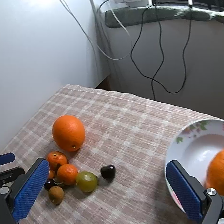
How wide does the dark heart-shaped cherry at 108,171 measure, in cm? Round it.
2 centimetres.
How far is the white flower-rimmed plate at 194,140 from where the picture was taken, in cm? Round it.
21 centimetres.
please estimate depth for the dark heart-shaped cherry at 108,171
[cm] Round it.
22 centimetres.
